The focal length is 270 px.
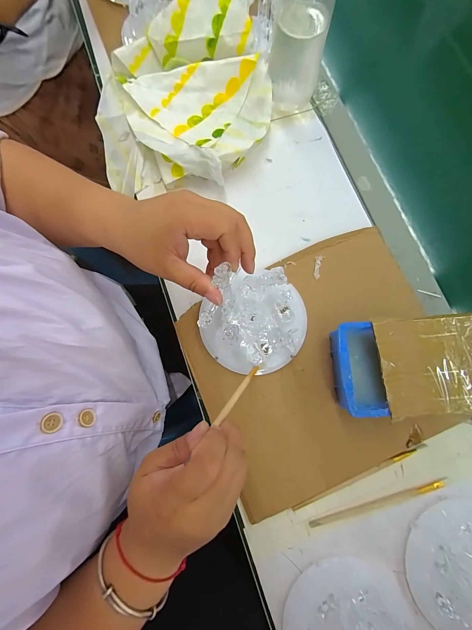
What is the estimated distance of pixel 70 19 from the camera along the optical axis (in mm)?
542

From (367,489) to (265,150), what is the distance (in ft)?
1.497

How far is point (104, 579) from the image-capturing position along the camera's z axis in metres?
0.199

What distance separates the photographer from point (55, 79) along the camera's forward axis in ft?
1.834

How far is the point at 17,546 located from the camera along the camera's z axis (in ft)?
0.500

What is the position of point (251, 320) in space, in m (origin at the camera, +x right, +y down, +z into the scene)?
(0.018, 0.006, 0.316)

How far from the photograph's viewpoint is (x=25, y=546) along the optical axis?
6.13 inches

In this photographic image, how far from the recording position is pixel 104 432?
214 mm

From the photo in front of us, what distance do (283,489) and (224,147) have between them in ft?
1.370

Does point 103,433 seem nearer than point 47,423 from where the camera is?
No

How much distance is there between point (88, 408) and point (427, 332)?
0.326 metres

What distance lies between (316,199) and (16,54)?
637 mm

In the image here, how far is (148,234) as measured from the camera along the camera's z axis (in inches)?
8.10

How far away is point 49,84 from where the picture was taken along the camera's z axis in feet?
1.838

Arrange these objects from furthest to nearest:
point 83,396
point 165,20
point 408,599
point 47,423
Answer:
1. point 165,20
2. point 408,599
3. point 83,396
4. point 47,423

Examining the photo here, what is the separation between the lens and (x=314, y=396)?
1.061ft

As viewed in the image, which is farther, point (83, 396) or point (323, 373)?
point (323, 373)

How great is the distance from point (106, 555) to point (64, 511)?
2.77 inches

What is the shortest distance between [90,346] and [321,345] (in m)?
0.255

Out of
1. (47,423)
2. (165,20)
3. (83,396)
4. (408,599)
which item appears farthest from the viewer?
(165,20)

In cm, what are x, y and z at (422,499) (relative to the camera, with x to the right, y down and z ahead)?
(20.9, 20.7, 30.0)

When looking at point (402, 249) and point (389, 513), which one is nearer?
point (389, 513)

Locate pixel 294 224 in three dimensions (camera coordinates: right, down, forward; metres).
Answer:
(0.081, -0.124, 0.368)
